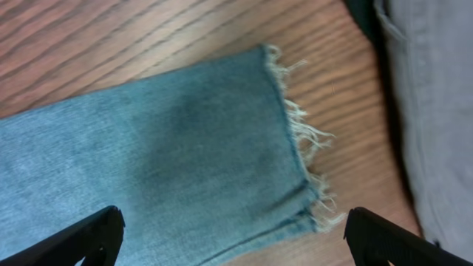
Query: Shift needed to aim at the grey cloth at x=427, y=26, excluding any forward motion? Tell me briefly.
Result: Just 11.0 cm right and 7.0 cm up.
